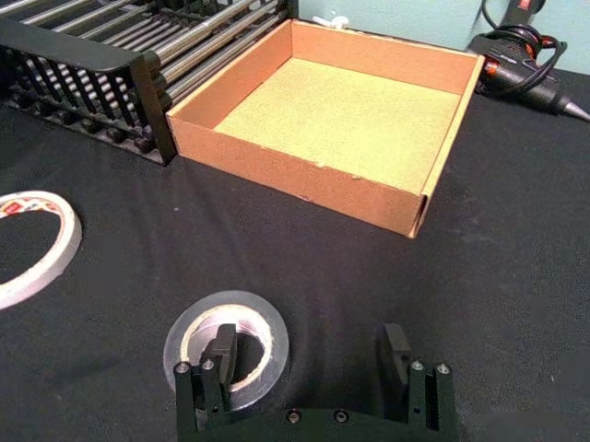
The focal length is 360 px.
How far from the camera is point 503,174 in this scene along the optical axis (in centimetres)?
27.8

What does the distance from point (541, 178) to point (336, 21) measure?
0.30m

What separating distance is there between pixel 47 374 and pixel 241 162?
17.4 cm

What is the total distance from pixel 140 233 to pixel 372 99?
0.24 meters

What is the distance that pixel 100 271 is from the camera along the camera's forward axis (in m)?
0.23

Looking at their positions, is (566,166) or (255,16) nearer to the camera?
(566,166)

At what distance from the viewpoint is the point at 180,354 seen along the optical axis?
7.09 inches

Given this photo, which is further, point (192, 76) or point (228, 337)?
point (192, 76)

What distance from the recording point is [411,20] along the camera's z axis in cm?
42.9

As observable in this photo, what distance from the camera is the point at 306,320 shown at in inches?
8.07

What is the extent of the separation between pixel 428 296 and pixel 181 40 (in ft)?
0.82

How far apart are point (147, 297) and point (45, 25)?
13.00 inches

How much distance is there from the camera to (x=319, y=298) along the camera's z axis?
0.21m

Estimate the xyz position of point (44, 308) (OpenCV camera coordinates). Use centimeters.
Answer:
(-15.1, 4.9, 21.4)

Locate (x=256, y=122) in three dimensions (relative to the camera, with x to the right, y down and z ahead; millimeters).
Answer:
(-37, -94, 329)

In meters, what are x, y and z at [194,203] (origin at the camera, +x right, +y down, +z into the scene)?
(-0.075, -0.016, 0.266)

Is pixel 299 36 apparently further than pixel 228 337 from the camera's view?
Yes

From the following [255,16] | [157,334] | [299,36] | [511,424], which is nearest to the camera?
[511,424]

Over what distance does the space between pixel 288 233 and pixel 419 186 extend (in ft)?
0.35

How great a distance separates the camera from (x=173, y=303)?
21.4 cm

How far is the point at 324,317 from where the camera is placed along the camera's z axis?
8.12 inches

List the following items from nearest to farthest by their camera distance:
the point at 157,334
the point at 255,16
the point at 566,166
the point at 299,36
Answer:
the point at 157,334 → the point at 566,166 → the point at 255,16 → the point at 299,36

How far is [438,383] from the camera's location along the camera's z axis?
147mm
